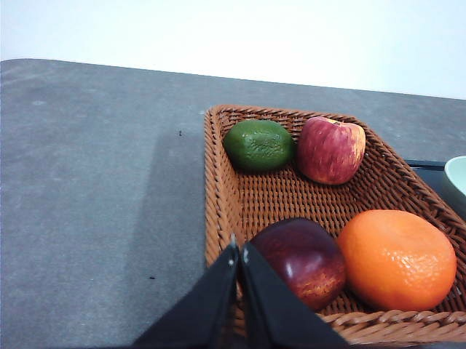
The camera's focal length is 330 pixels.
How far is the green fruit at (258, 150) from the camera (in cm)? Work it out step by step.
Real size ≈ 5.7 cm
Edges: (258, 120), (258, 171)
Size in the image = 171 − 120 = 51 px
Distance from the camera = focal length × real size / size in the image = 330 × 5.7 / 51 = 36.9 cm
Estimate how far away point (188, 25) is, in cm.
65.2
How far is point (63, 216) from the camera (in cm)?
30.2
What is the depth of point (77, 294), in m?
0.237
